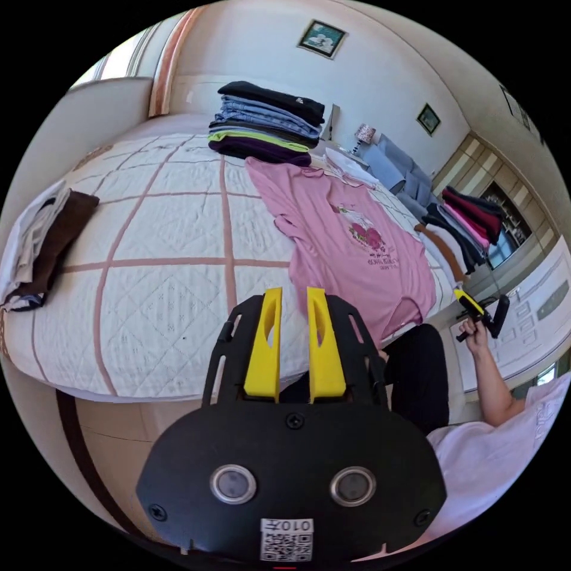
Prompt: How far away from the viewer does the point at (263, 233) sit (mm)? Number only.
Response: 278

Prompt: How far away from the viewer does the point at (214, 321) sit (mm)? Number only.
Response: 184

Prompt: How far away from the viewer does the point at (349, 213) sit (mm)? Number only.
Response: 438

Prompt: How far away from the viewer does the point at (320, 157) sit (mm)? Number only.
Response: 799

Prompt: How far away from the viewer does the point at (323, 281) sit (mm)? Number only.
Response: 262

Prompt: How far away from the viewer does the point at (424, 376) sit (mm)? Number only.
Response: 339

